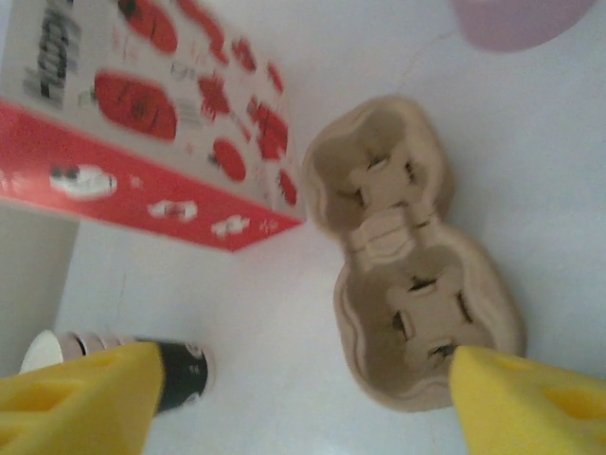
- Along the viewing direction, how far away is pixel (267,432)? [inches]
- Approx. 13.8 in.
- distance from camera to pixel (207,26)? [inches]
- Approx. 13.3 in.
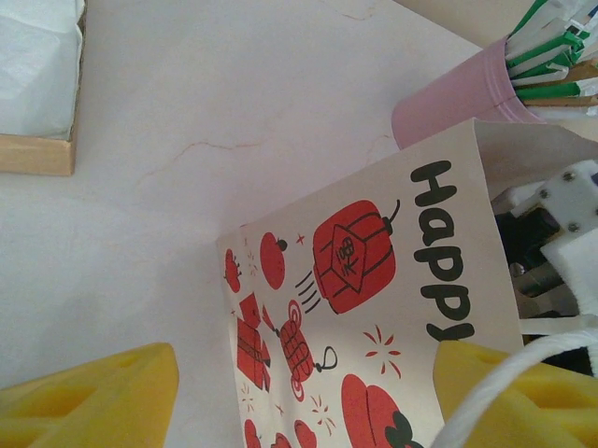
- Along the viewing direction, how far away is pixel (76,158)? [inches]
- Approx. 11.5 in.
- distance from camera to pixel (97,222)? [inches]
- Approx. 11.4 in.
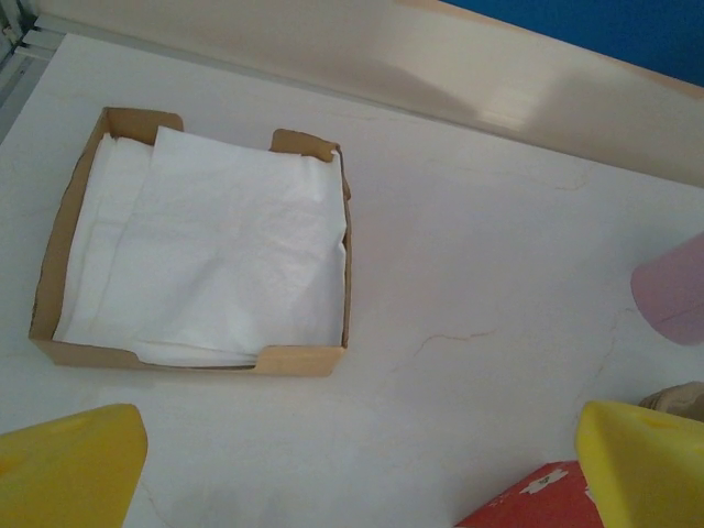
- Along the viewing direction, how far away is pixel (570,400)? [inches]
- Approx. 16.1 in.
- distance from camera to pixel (631,326)? [inches]
- Approx. 18.8 in.
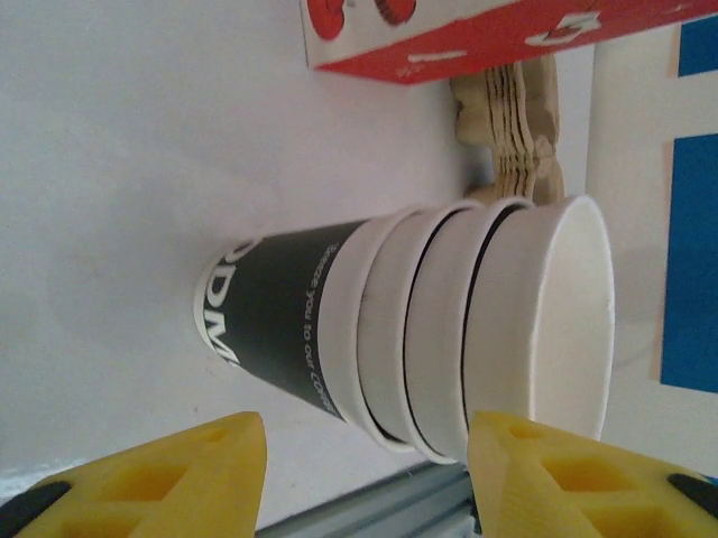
- Along the viewing direction, how far away is pixel (413,376)? [inches]
- Approx. 4.7 in.
- distance from camera to pixel (148,462)? [inches]
- Approx. 2.8 in.
